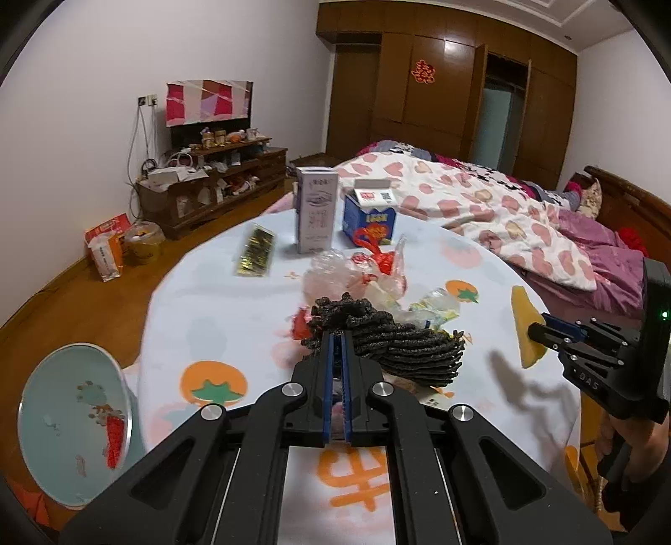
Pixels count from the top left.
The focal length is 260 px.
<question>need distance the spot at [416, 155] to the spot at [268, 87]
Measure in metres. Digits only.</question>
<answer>1.99</answer>
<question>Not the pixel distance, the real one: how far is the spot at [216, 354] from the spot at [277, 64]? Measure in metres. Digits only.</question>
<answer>3.32</answer>
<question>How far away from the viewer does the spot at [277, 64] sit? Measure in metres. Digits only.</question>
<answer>2.25</answer>
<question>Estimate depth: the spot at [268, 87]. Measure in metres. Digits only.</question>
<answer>2.32</answer>
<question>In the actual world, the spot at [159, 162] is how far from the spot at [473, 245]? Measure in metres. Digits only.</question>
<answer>2.15</answer>
